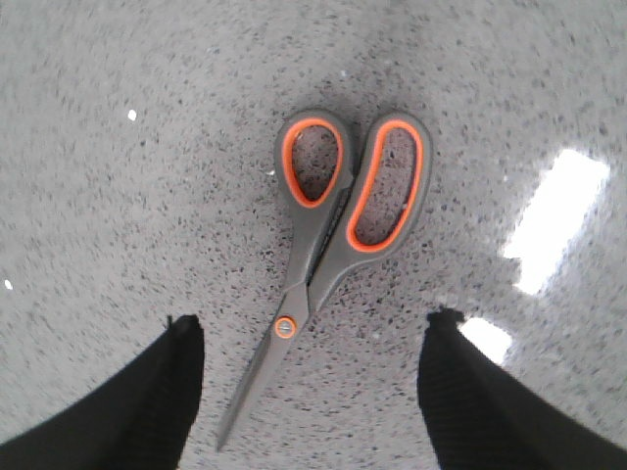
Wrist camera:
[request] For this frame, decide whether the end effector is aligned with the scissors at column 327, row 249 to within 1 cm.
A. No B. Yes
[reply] A
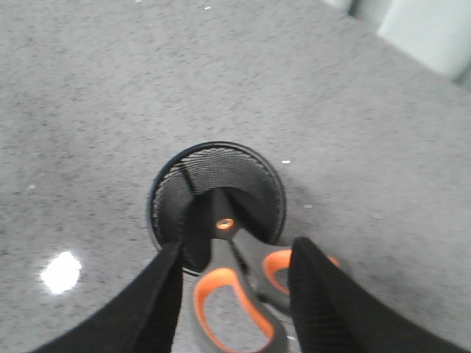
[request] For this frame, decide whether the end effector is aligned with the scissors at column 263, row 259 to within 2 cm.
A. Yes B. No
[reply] B
